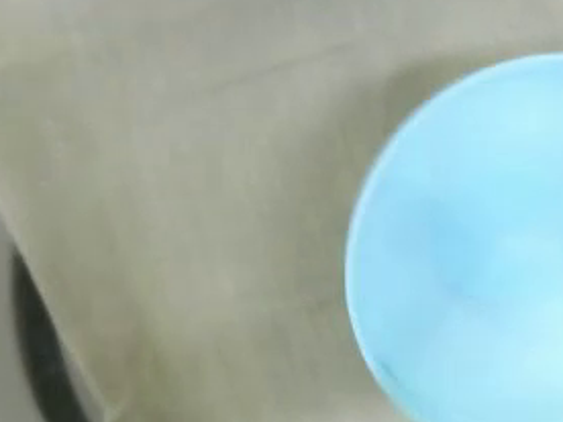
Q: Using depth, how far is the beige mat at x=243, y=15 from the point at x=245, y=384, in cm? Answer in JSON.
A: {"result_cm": 11.5}
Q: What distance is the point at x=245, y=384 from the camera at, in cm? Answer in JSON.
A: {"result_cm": 23.5}
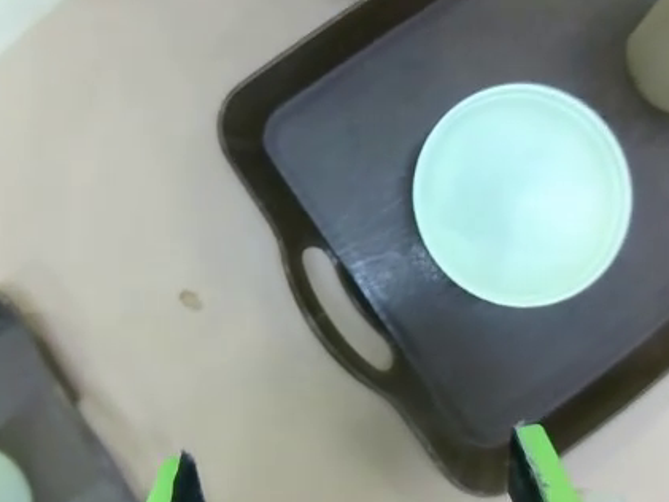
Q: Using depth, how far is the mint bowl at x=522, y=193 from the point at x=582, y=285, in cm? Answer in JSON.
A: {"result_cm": 7.0}
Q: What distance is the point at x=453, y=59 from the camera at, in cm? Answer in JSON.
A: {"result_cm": 34.0}
